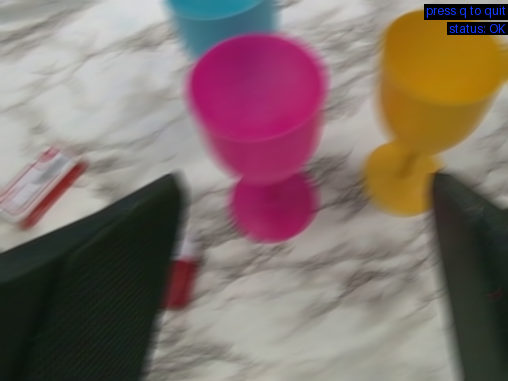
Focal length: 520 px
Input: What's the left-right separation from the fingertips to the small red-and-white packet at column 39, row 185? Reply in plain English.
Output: From here, 238 millimetres left.
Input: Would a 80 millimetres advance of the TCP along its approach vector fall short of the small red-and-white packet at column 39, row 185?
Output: Yes
